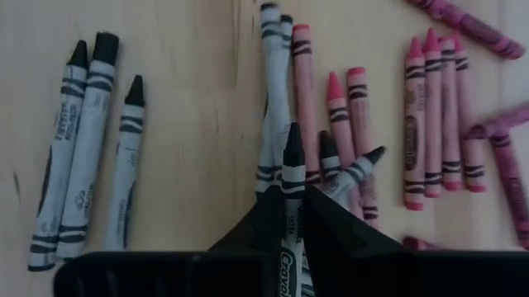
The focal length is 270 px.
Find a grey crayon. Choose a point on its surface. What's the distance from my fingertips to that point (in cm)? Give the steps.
Where the fingertips would meet: at (293, 195), depth ≈ 10.9 cm
Grey crayon: at (41, 261), depth ≈ 9.9 cm
Ahead = object depth - fingertip depth = 9.9 - 10.9 = -1.0 cm
Right of the fingertips ≈ -9.5 cm
Down from the fingertips ≈ 2.3 cm
Total distance = √(ahead² + right² + down²) = √((-1.0)² + (-9.5)² + 2.3²) = 9.8 cm
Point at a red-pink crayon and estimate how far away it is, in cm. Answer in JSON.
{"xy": [336, 102], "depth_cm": 12.9}
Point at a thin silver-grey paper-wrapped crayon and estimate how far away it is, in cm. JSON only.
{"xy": [131, 126], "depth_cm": 10.8}
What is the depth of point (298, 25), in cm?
12.6
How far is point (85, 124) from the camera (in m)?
0.104
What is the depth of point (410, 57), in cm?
14.1
